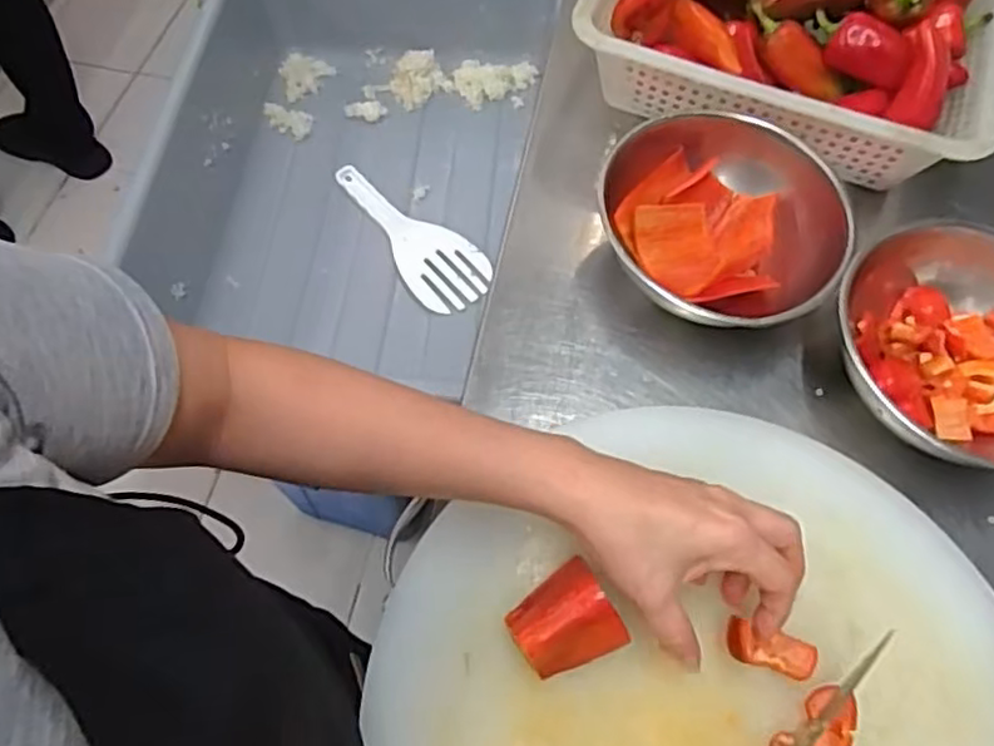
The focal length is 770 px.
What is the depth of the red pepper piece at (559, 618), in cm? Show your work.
Endpoints: (519, 652), (607, 596)
True size ≈ 5.6 cm
Size in pixels = √((607 - 519)² + (652 - 596)²) = 104 px
Depth = focal length · true size / size in pixels = 770 · 5.6 / 104 = 41.5 cm
